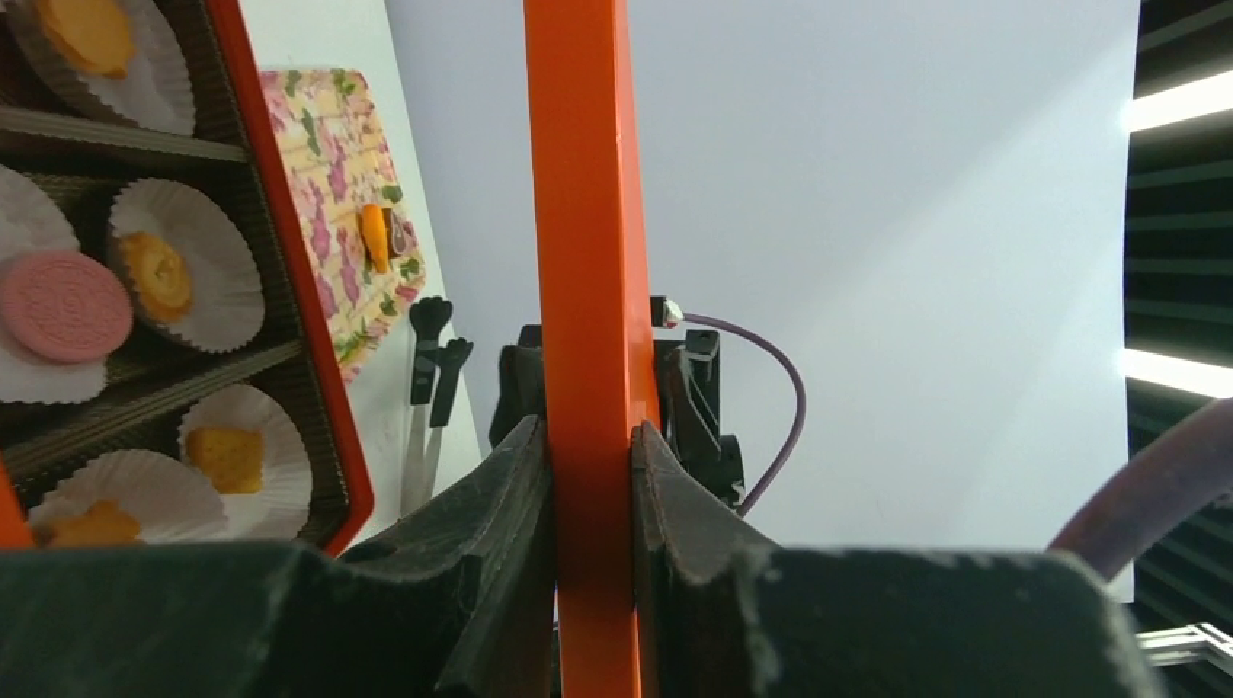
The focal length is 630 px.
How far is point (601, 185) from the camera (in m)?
0.11
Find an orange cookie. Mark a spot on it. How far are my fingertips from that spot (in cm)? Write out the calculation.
Where the fingertips would meet: pixel (591, 428), depth ≈ 14.9 cm
Orange cookie: pixel (224, 450), depth ≈ 32.1 cm
Ahead = object depth − fingertip depth = 32.1 − 14.9 = 17.2 cm
Right of the fingertips ≈ -19.4 cm
Down from the fingertips ≈ 3.1 cm
Total distance = √(ahead² + right² + down²) = √(17.2² + (-19.4)² + 3.1²) = 26.1 cm
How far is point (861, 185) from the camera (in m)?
0.80
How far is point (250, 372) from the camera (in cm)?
31.5
